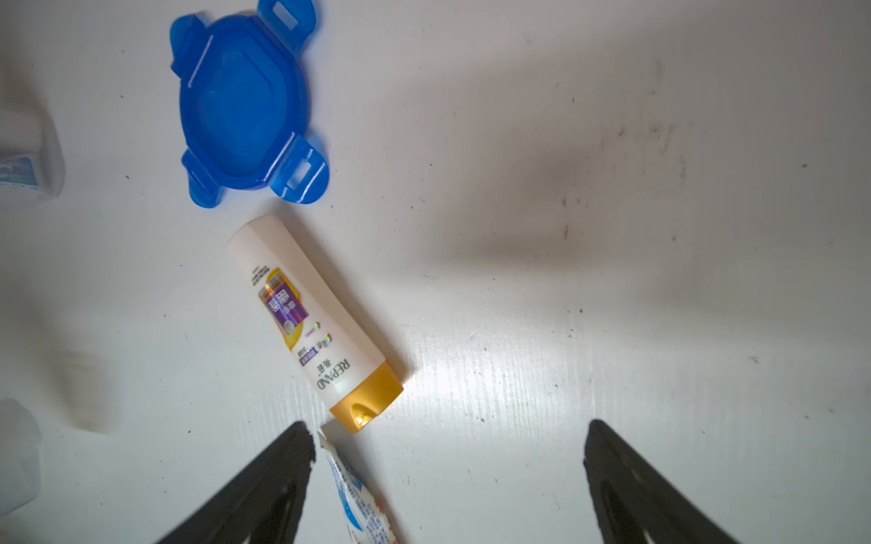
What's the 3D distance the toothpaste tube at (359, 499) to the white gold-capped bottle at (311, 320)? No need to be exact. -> 110 millimetres
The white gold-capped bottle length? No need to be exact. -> 119 millimetres
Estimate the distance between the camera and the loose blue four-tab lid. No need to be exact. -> 173 millimetres
